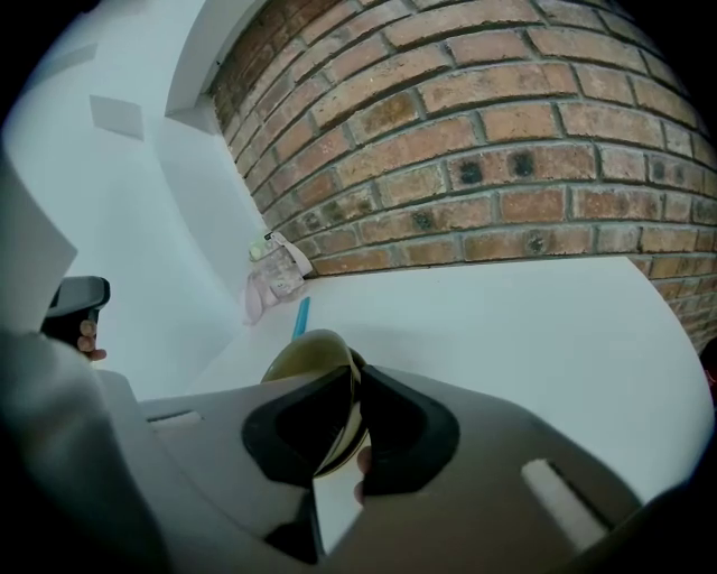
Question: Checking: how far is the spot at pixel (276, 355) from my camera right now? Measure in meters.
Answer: 0.262m

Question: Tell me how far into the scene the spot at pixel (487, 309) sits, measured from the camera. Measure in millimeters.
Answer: 182mm

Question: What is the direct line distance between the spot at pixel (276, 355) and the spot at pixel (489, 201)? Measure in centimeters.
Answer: 42.0cm

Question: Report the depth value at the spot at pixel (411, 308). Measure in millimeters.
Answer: 242mm

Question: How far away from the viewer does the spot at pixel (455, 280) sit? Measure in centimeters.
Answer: 25.1cm

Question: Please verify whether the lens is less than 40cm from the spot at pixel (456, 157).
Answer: Yes

